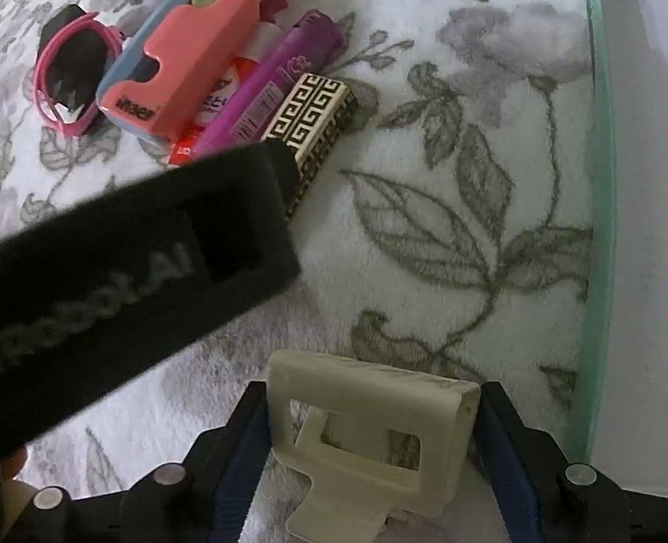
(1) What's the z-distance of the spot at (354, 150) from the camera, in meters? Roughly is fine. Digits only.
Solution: 0.15
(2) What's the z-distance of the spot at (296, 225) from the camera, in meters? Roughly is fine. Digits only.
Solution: 0.15
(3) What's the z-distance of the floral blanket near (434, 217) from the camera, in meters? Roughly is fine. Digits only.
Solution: 0.13
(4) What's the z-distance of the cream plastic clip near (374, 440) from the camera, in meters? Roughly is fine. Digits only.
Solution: 0.12
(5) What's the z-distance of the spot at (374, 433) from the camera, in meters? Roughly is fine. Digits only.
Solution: 0.12
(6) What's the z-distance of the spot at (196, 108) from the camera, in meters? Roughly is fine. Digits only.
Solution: 0.15
